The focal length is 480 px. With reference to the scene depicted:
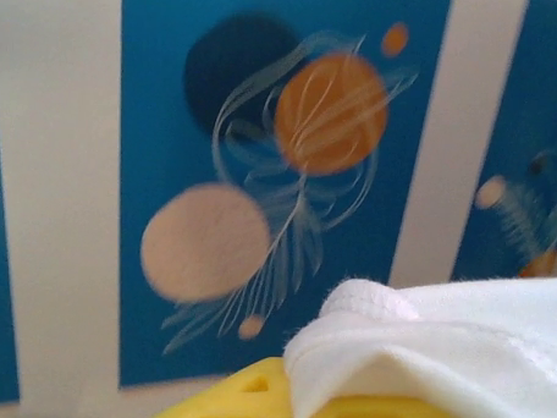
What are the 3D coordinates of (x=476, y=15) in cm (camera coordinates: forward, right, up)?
(64.6, 27.3, 26.6)

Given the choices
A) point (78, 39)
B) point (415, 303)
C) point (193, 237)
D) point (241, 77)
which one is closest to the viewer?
point (415, 303)

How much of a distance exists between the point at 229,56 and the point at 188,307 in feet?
1.12

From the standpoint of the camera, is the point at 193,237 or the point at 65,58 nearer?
the point at 65,58

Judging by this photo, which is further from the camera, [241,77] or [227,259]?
[227,259]

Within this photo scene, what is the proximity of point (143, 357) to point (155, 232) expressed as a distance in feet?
0.64

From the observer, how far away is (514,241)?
33.18 inches

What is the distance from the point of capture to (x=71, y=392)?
2.202 feet

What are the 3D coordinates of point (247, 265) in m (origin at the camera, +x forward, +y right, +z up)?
(0.682, -0.044, -0.080)

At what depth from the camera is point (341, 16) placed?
0.59 meters

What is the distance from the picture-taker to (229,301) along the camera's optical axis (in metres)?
0.70

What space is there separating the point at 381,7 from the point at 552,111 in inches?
14.29

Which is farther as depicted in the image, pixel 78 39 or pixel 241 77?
pixel 241 77

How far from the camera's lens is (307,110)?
62.0 centimetres

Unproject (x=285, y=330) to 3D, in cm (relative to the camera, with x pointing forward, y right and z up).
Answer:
(75.0, 1.1, -18.9)

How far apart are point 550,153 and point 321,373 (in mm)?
849

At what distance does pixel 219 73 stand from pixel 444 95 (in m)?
0.33

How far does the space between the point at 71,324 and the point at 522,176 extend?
0.72 m

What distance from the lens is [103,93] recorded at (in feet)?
1.76

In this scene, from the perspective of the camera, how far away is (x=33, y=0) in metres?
0.48

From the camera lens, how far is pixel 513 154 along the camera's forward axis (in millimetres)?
763

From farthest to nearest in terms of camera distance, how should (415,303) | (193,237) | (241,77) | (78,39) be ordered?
1. (193,237)
2. (241,77)
3. (78,39)
4. (415,303)

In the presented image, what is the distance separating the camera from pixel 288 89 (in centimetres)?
60.2
